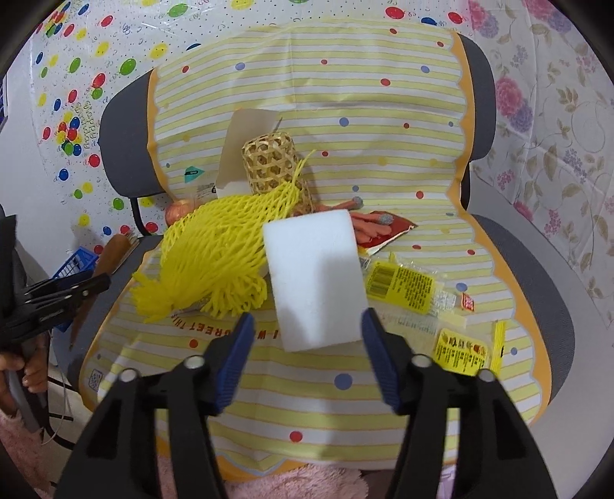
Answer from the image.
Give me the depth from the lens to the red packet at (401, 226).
31.9 centimeters.

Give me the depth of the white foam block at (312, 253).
17.3 centimeters.

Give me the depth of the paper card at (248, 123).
26.9 centimeters.

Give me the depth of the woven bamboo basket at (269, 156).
25.8 centimeters.

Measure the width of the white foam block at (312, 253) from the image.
6.7 centimeters.

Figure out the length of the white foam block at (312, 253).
9.9 centimeters.

